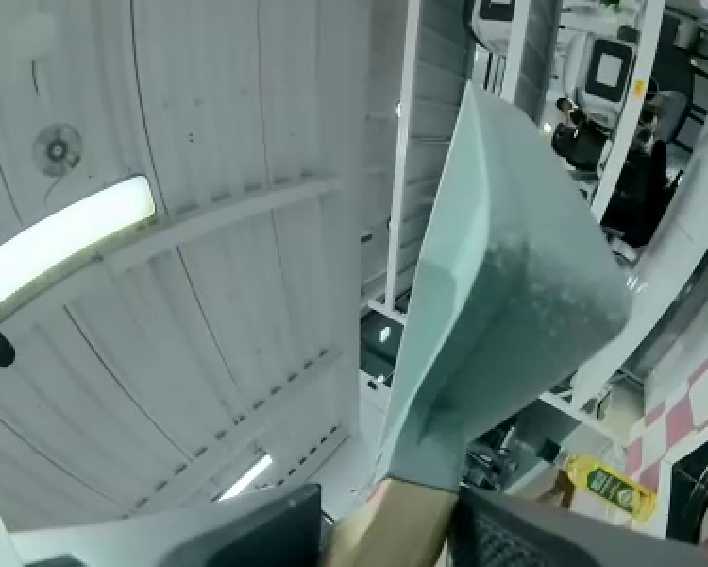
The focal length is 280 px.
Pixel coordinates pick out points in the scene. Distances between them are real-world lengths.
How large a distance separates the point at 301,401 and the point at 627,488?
3.477 metres

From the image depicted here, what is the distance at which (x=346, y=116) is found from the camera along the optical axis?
2.031 meters

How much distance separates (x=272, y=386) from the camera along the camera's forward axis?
2.817 meters

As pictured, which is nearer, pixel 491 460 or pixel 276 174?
pixel 276 174

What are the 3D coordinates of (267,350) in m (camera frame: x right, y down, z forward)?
(-0.823, 0.604, 2.597)

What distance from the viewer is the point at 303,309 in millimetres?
2800

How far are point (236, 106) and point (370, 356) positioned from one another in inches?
203.71

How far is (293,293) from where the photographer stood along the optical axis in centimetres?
262.1

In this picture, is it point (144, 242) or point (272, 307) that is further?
point (272, 307)

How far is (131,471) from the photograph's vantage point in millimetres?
1677

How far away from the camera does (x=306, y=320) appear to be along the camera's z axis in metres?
2.890

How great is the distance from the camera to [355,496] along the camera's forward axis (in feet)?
11.069

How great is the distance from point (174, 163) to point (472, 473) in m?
4.940

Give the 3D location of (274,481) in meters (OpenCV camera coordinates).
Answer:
(-1.226, 2.760, 3.435)

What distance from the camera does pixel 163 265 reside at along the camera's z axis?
1642mm

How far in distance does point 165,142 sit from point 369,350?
17.552 feet

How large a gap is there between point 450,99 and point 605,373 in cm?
154.5

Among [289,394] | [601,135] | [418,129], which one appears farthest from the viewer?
[289,394]

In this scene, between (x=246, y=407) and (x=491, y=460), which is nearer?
(x=246, y=407)

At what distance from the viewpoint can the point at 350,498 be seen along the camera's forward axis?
340.1cm

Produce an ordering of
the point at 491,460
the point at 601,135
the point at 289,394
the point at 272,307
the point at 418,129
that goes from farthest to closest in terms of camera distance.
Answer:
the point at 491,460
the point at 289,394
the point at 272,307
the point at 601,135
the point at 418,129

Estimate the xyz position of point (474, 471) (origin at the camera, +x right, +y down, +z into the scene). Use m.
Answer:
(1.845, 2.838, 3.500)

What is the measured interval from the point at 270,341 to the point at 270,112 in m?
1.839
